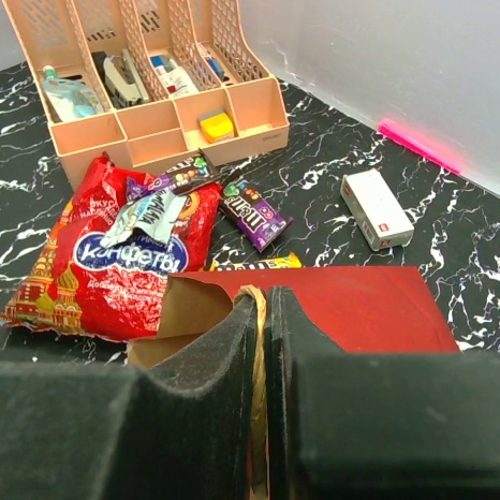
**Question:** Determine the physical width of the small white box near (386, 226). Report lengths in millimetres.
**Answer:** 60 millimetres

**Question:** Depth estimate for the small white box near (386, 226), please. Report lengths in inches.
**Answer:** 21.8 inches

